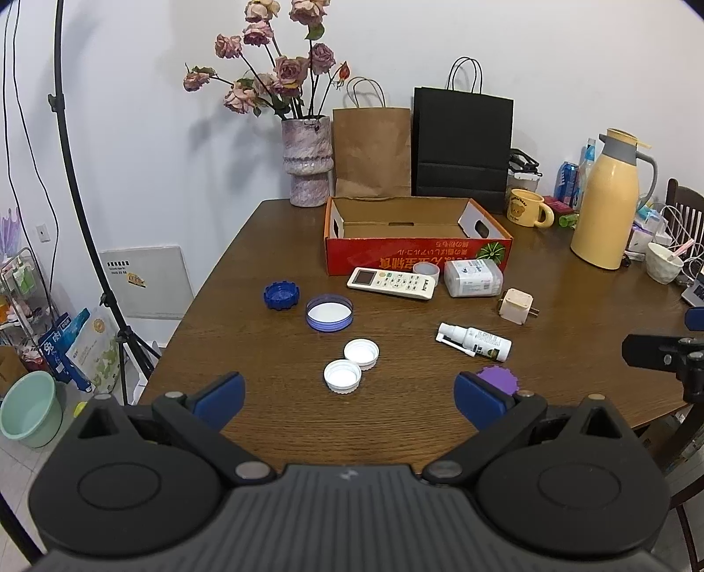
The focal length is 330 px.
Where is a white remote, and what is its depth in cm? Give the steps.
Position in the image: (391, 283)
Endpoints: (350, 276), (434, 289)
Span in pixels = sqrt((434 - 350)^2 + (289 - 276)^2) = 85 px
True span ≈ 13.6 cm
Depth = focal length * true span / span in pixels = 330 * 13.6 / 85 = 52.8 cm
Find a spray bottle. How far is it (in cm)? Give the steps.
Position in the image: (475, 342)
Endpoints: (468, 356), (477, 328)
Span in pixels = sqrt((477 - 468)^2 + (356 - 328)^2) = 29 px
True span ≈ 3.7 cm
Depth = focal length * true span / span in pixels = 330 * 3.7 / 29 = 42.1 cm
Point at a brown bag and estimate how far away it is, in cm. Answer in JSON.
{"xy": [372, 152], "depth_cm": 80.5}
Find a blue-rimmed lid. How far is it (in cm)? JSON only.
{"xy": [329, 312], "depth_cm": 46.4}
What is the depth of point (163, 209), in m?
0.964
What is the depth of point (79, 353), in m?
1.019
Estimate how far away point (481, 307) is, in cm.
47.8
